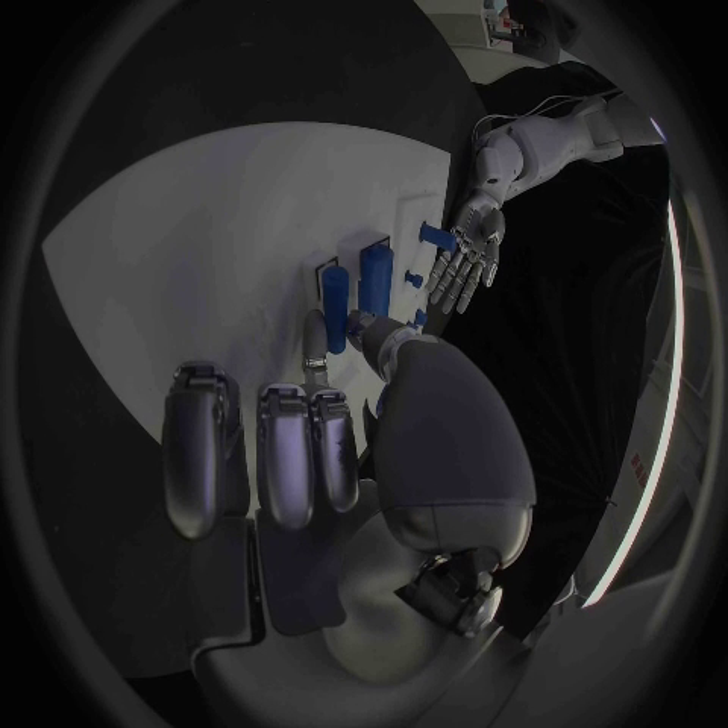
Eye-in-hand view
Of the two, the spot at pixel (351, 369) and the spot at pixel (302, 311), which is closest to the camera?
the spot at pixel (302, 311)

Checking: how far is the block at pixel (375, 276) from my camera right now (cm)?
13.8 centimeters

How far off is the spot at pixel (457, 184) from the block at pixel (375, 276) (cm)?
32.0 centimeters

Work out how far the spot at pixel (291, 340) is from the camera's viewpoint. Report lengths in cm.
13.6 centimeters

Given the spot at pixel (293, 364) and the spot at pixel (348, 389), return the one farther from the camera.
the spot at pixel (348, 389)

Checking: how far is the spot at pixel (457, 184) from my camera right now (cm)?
29.8 centimeters

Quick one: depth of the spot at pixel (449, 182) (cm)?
26.6 centimeters

